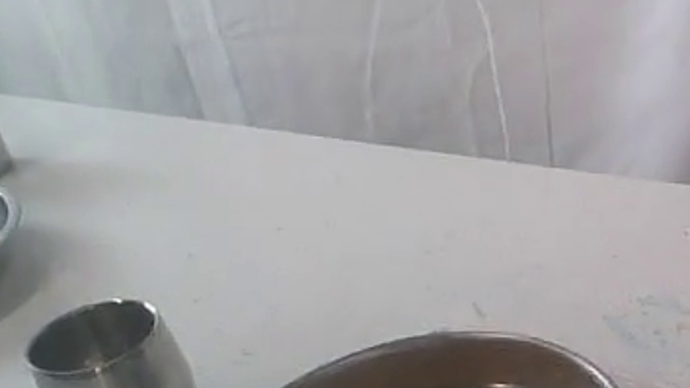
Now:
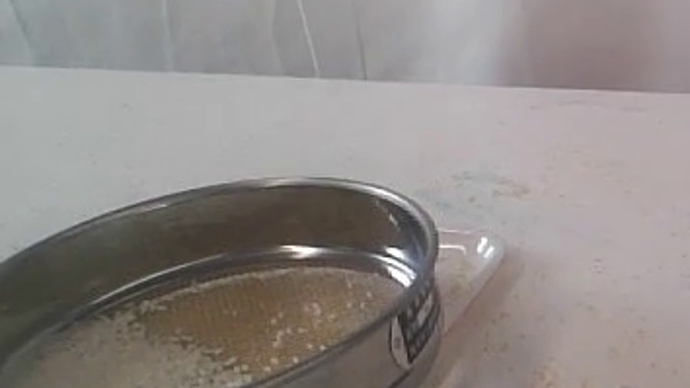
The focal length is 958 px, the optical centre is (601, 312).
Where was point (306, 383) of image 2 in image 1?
out of view
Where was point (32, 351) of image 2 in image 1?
out of view
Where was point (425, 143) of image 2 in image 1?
[612, 255]
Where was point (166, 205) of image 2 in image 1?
[387, 351]
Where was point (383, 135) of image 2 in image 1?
[571, 242]
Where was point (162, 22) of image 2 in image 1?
[366, 85]
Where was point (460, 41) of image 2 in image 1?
[646, 128]
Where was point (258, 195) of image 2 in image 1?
[466, 345]
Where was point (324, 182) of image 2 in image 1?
[528, 341]
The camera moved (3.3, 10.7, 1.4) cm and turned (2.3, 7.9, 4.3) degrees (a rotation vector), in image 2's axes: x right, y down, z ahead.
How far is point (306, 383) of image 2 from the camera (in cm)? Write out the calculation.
In image 1: out of view, so can't triangulate
Depth ≈ 34.5 cm
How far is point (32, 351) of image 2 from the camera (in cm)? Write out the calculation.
In image 1: out of view, so can't triangulate
Depth ≈ 44.0 cm
